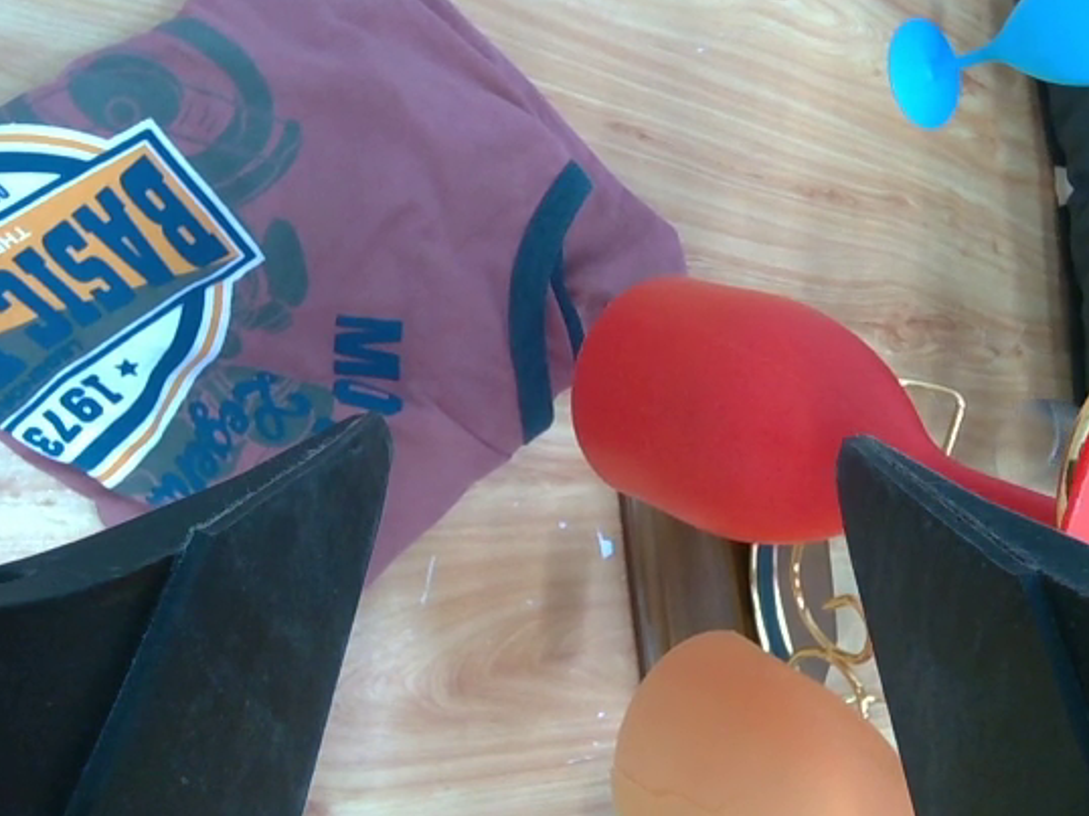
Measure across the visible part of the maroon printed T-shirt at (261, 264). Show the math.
Real size ≈ 21.1 cm
Edge pixels: (71, 66), (473, 483)
Apparent size = √((473 − 71)² + (483 − 66)²) = 579 px
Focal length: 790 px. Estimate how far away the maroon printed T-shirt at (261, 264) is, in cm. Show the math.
Depth = focal length × real size ÷ apparent size = 790 × 21.1 ÷ 579 = 28.8 cm
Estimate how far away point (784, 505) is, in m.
0.21
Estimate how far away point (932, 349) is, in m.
0.55
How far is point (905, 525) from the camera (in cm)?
11.4
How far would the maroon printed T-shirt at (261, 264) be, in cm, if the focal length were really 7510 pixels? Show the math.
Depth = focal length × real size ÷ apparent size = 7510 × 21.1 ÷ 579 = 273.7 cm
